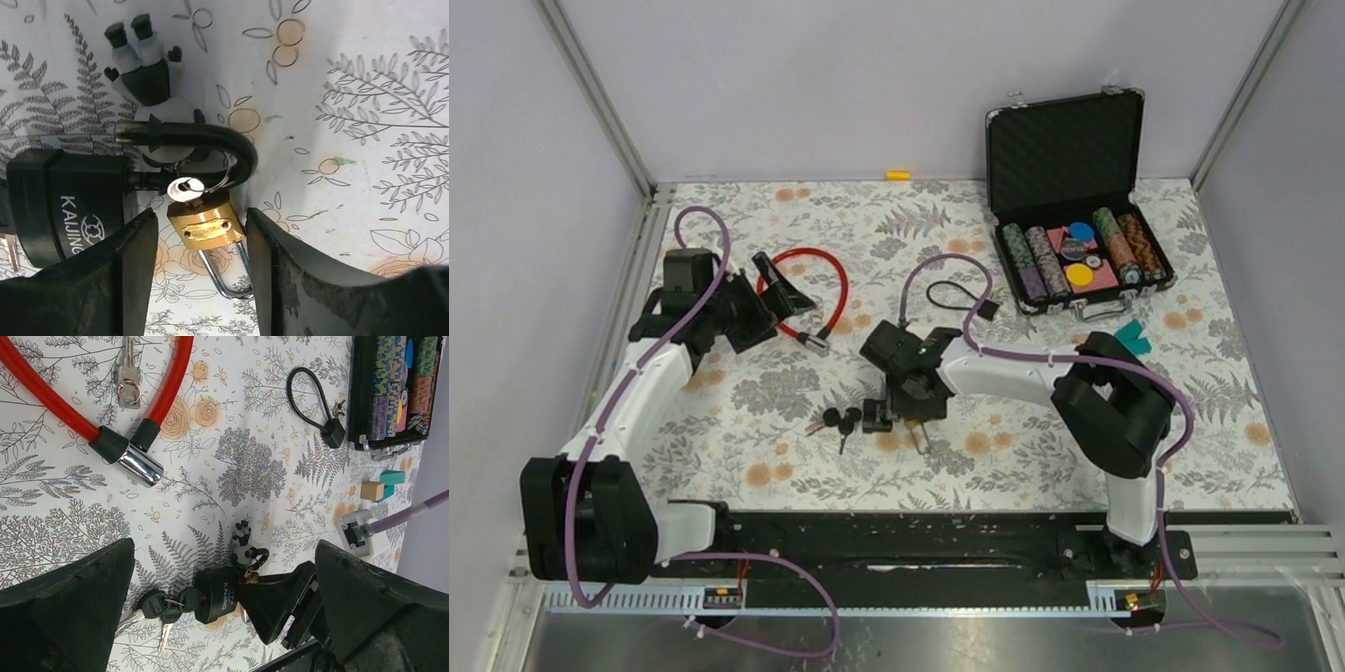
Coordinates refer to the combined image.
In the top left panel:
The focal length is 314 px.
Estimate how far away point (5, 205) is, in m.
0.14
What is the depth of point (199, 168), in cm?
13.7
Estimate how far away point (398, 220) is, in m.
0.15
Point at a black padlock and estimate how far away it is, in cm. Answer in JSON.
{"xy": [67, 213], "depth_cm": 13.1}
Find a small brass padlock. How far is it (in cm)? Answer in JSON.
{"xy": [206, 223], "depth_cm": 14.1}
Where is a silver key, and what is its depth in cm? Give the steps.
Location: (186, 188)
Endpoints: (167, 189), (204, 189)
Apparent size = 204 − 167 = 37 px
Physical size ≈ 1.5 cm
Depth = focal length × physical size / apparent size = 314 × 1.5 / 37 = 12.7 cm
